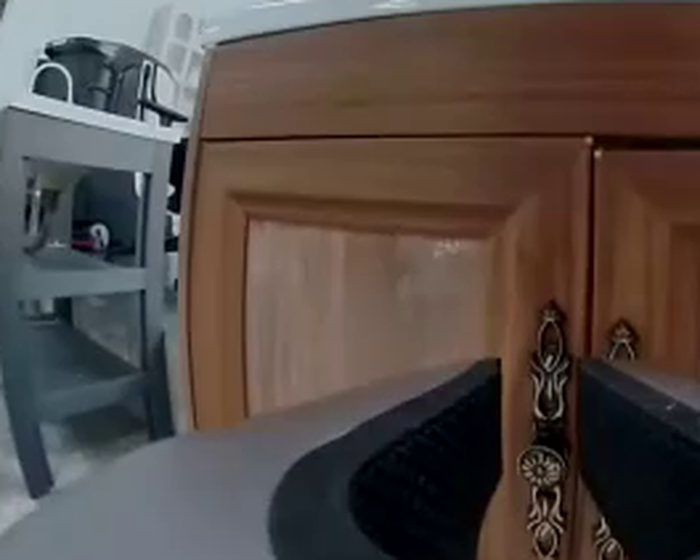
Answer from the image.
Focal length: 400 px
What distance is the closed cabinet door near [369, 290] from the camera at? Report lengths in centimeters.
25.6 cm.
